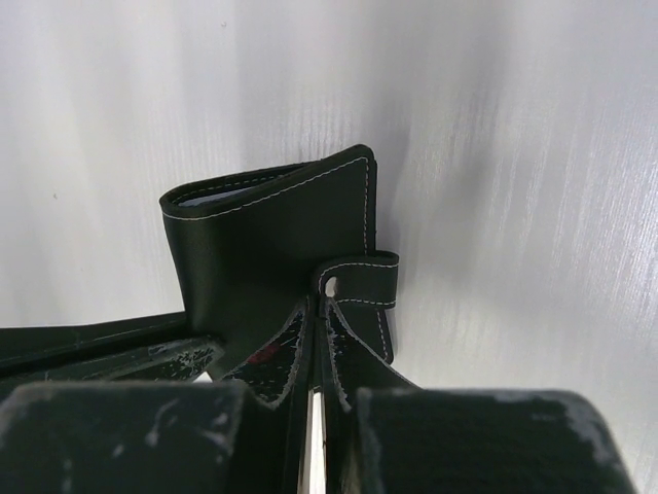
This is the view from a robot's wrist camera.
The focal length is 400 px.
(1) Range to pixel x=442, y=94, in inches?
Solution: ~5.6 in.
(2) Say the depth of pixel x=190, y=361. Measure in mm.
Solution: ~142 mm.
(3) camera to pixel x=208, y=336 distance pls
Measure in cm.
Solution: ~14.4 cm.
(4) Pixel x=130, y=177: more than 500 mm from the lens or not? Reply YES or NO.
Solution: NO.
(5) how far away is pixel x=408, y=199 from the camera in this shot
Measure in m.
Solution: ~0.160 m.
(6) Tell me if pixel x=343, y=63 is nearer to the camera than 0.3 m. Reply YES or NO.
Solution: YES.
